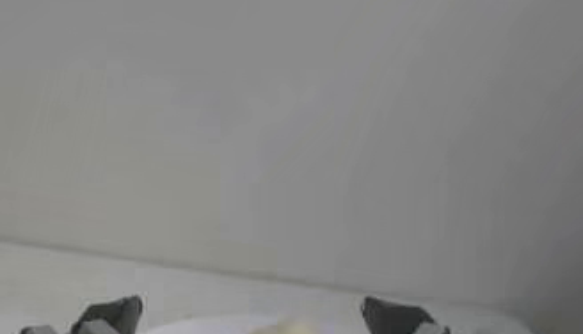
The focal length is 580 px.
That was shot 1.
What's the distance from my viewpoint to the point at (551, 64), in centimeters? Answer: 63.1 cm.
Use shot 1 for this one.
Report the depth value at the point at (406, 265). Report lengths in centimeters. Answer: 67.4 cm.
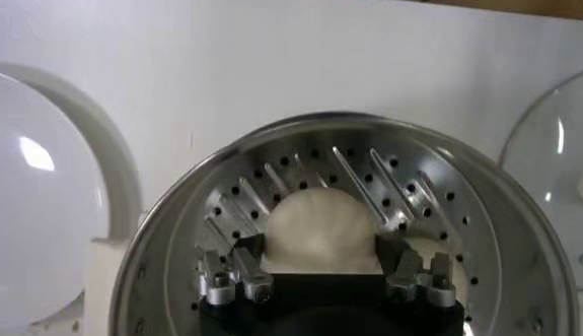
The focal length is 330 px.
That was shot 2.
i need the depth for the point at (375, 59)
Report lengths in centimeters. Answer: 39.2 cm.
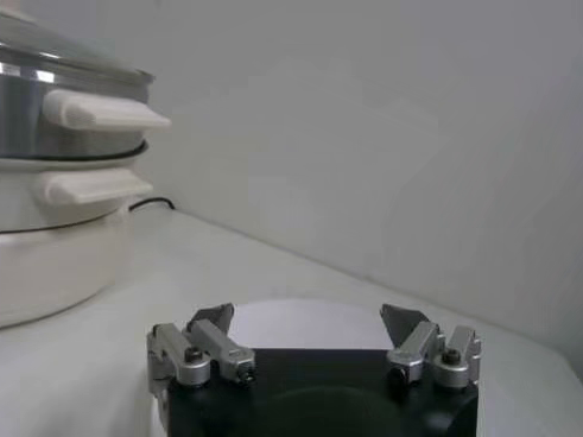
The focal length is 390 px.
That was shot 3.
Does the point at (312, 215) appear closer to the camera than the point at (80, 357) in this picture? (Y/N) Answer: N.
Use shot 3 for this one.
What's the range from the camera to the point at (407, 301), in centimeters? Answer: 57.3 cm.
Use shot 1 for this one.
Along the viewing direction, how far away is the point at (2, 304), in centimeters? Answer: 51.6 cm.
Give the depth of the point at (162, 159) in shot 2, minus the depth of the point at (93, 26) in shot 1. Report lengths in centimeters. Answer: -22.0 cm.
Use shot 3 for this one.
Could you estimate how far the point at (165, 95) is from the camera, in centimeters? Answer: 65.9 cm.
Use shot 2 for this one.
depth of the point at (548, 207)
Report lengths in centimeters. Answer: 41.0 cm.
